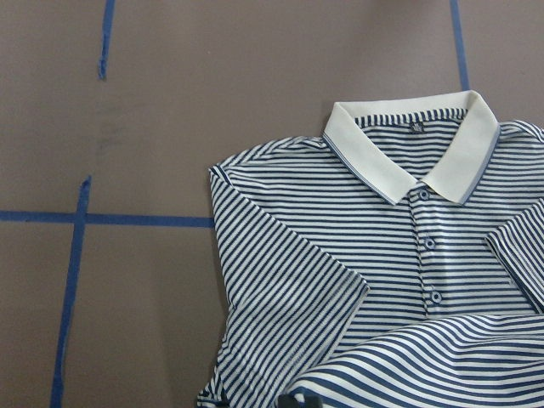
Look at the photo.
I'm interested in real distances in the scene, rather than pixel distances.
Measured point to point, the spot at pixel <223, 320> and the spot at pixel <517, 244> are 30.1 cm apart.
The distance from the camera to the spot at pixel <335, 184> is 40.2 cm.
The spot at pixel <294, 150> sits 40.5 cm from the camera.
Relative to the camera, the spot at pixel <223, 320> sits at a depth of 36.3 cm.
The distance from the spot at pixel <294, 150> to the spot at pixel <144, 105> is 16.3 cm.
